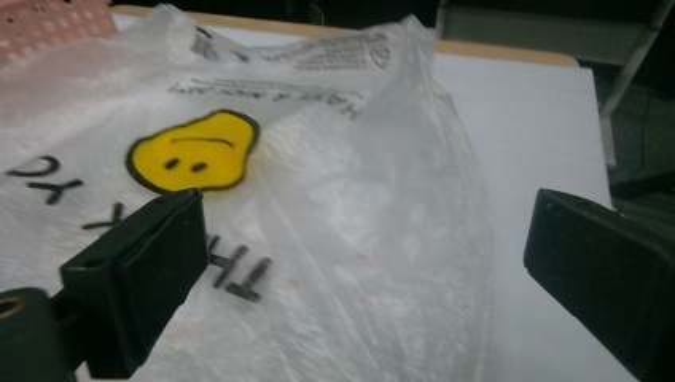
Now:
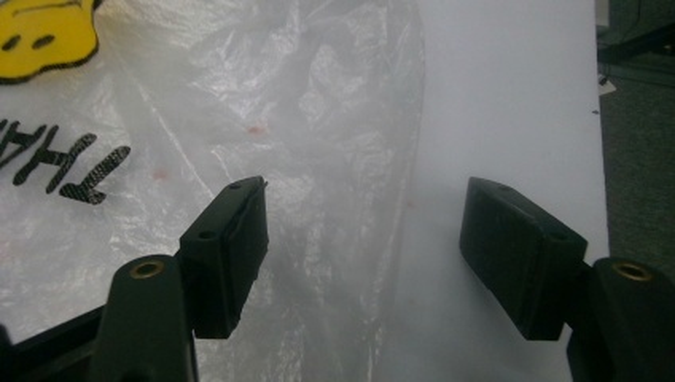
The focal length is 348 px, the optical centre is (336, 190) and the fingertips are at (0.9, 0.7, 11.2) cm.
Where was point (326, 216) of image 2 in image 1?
[427, 331]
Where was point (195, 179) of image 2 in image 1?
[328, 292]
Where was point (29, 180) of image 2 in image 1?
[202, 276]
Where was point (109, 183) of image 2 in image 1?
[259, 286]
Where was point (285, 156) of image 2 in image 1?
[389, 281]
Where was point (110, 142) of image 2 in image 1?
[258, 253]
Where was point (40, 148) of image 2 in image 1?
[207, 252]
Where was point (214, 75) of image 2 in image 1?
[329, 210]
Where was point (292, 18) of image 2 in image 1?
[390, 176]
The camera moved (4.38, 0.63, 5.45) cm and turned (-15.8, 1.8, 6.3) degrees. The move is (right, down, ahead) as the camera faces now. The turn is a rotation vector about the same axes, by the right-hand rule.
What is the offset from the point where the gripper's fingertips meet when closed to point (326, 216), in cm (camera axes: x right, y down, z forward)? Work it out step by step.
In image 1: (427, 331)
Lens distortion: small
With the camera's turn undone = (427, 331) rotated by (15.8, -1.8, -6.3) degrees = (419, 218)
Shift in x = 419 - 326 = 93 px
Pixels from centre = 419 - 336 = 83 px
Depth = (focal length * move right - pixels from centre * move ahead) / shift = (348 * 4.38 - 83 * 5.45) / 93 = (1524.24 - 452.35) / 93 = 1071.89 / 93 = 11.5 cm
Right of the camera = (x - centre x) * depth / focal length = (326 - 336) * 11.5 / 348 = -0.3 cm
Down from the camera = (y - centre y) * depth / focal length = (216 - 190) * 11.5 / 348 = 0.9 cm
From the fingertips = (right, down, depth) - fingertips = (-0.3, 0.9, 11.5) - (0.9, 0.7, 11.2) = (-1.2, 0.2, 0.3) cm
Would the fingertips close on that exact spot? yes
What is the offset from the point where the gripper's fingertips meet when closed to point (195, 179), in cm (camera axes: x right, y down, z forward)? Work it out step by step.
In image 1: (328, 292)
Lens distortion: small
With the camera's turn undone = (328, 292) rotated by (15.8, -1.8, -6.3) degrees = (323, 194)
Shift in x = 323 - 195 = 128 px
Pixels from centre = 323 - 336 = -13 px
Depth = (focal length * move right - pixels from centre * move ahead) / shift = (348 * 4.38 - (-13) * 5.45) / 128 = (1524.24 - (-70.85)) / 128 = 1595.09 / 128 = 12.5 cm
Right of the camera = (x - centre x) * depth / focal length = (195 - 336) * 12.5 / 348 = -5.1 cm
Down from the camera = (y - centre y) * depth / focal length = (179 - 190) * 12.5 / 348 = -0.4 cm
From the fingertips = (right, down, depth) - fingertips = (-5.1, -0.4, 12.5) - (0.9, 0.7, 11.2) = (-6.0, -1.1, 1.3) cm
Would the fingertips close on that exact spot? no
